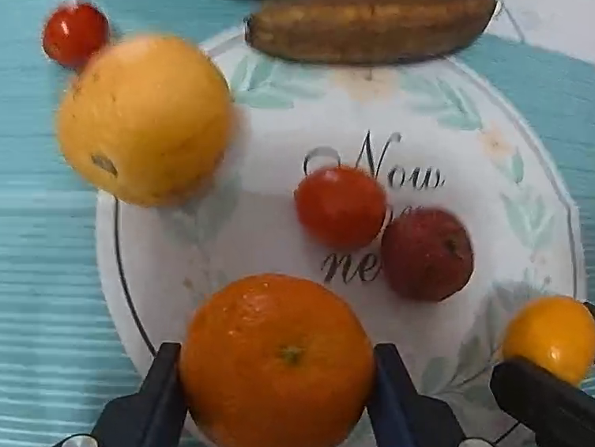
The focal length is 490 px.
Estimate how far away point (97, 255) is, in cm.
15.4
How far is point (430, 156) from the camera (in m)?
0.193
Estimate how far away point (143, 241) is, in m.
0.158
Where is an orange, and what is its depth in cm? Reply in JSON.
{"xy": [278, 368], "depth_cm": 9.8}
